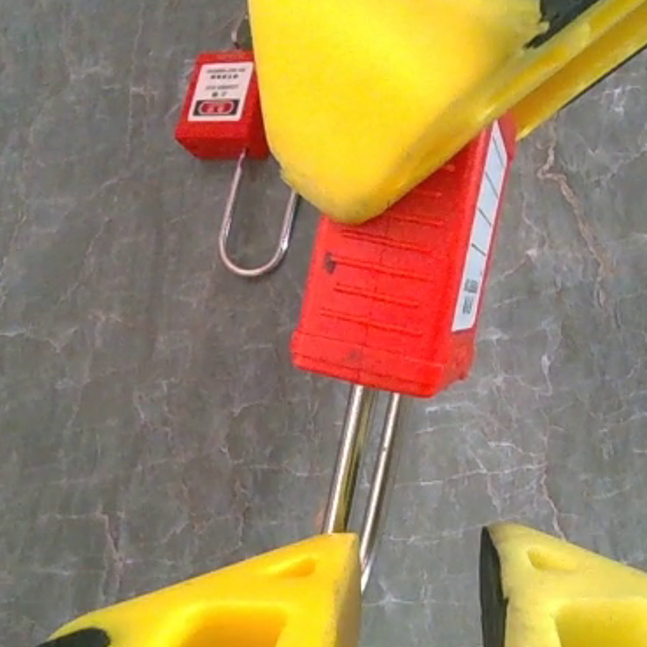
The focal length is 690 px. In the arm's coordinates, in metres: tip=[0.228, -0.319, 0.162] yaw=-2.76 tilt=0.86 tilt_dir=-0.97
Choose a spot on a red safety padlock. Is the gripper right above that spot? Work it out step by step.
Red safety padlock: at (398, 281)
Spot straight below the gripper: (529, 576)
Error right in the image ≈ 0.004 m
Error up in the image ≈ 0.033 m
Image right, in the arm's axes = (cos(yaw), sin(yaw)) = (cos(-2.76), sin(-2.76)) = (-0.928, -0.372)
Image up, in the arm's axes = (-sin(yaw), cos(yaw)) = (0.372, -0.928)
Move = error right · image right + error up · image up = 0.004 · (-0.928, -0.372) + 0.033 · (0.372, -0.928) = (0.009, -0.032) m
New position = tip + move = (0.228, -0.319) + (0.009, -0.032) = (0.237, -0.351) m
Distance to move = √(0.009² + (-0.032)²) = 0.033 m
Lined up (within 0.02 m)? 0.033 ≥ 0.02, so no
